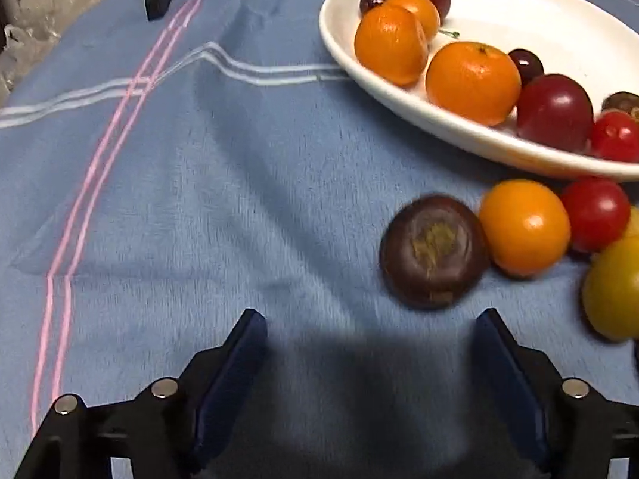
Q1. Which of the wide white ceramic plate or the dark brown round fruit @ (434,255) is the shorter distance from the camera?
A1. the dark brown round fruit

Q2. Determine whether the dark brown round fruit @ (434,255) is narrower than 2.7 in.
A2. yes

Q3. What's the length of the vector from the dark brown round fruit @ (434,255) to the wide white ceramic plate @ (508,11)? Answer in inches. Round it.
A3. 10 in

